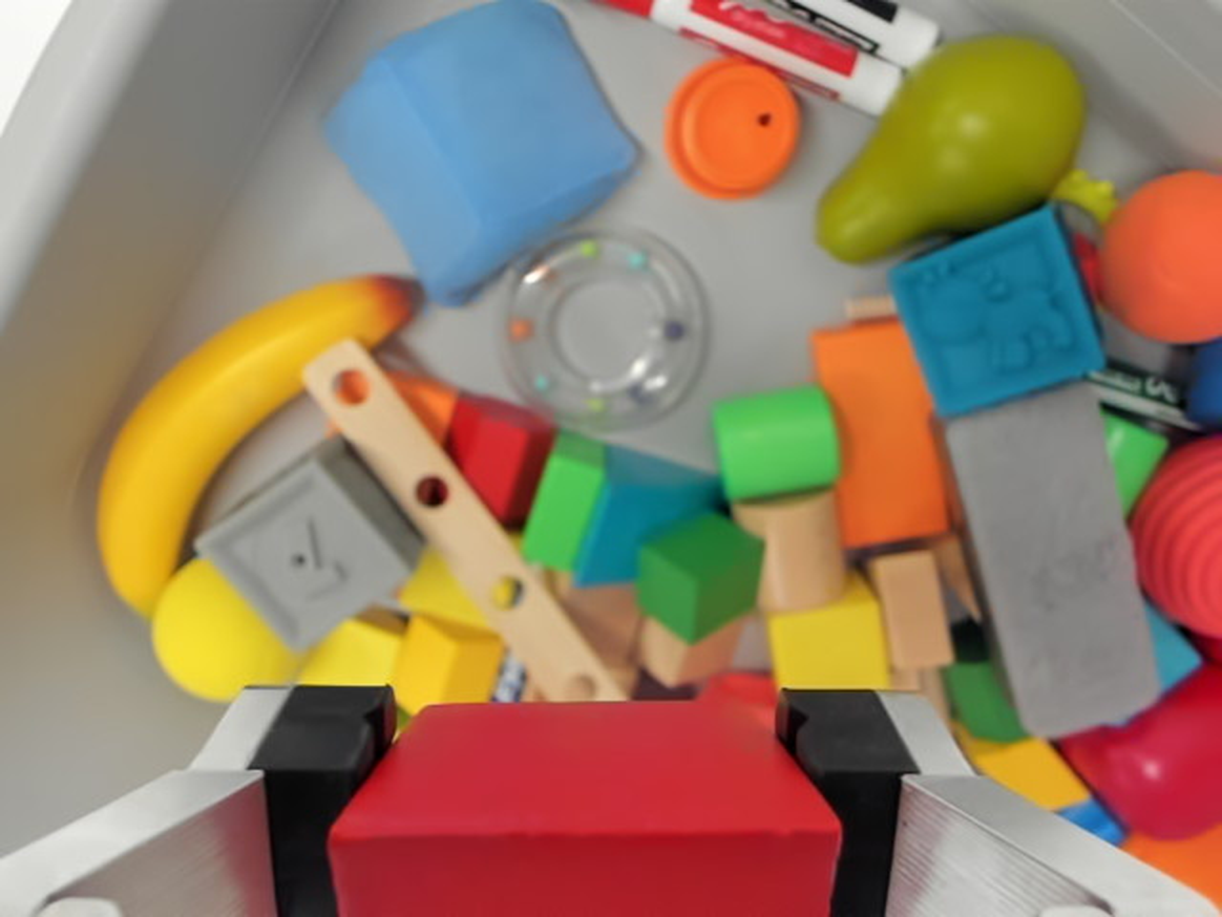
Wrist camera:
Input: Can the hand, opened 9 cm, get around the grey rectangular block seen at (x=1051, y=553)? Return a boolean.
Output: True
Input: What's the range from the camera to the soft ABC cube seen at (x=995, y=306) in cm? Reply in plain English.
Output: The distance from the camera to the soft ABC cube seen at (x=995, y=306) is 32.2 cm.
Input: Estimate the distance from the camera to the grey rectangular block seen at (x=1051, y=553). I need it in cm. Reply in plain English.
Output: The grey rectangular block seen at (x=1051, y=553) lies at roughly 34.4 cm from the camera.
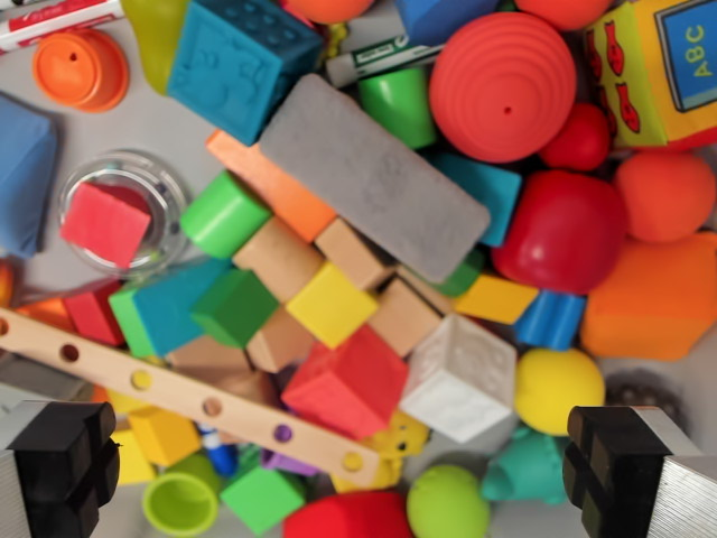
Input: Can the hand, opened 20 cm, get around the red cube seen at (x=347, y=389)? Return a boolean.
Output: True
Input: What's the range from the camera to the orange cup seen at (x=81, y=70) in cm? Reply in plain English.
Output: The distance from the camera to the orange cup seen at (x=81, y=70) is 33.3 cm.
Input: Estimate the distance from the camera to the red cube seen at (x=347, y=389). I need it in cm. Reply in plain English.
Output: The red cube seen at (x=347, y=389) lies at roughly 35.4 cm from the camera.
